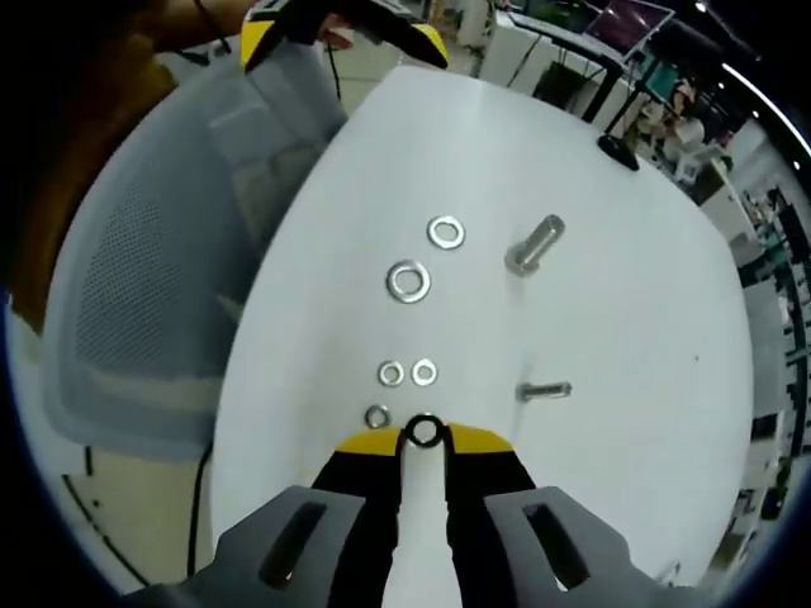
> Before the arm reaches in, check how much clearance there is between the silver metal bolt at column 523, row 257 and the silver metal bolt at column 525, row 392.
~3.8 inches
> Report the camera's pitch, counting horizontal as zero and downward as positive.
~70 degrees
